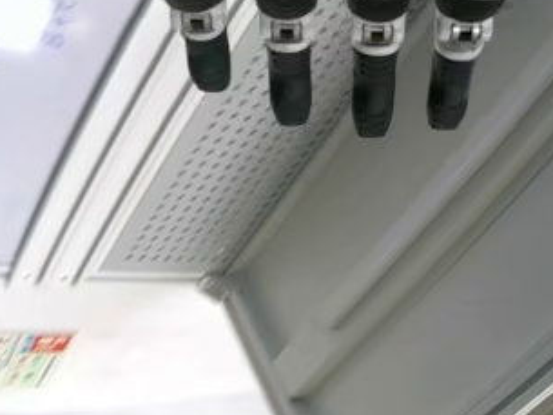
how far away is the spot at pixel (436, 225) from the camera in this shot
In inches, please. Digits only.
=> 29.8
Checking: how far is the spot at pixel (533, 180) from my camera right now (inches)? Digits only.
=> 28.1
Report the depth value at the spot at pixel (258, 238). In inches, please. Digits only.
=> 40.3
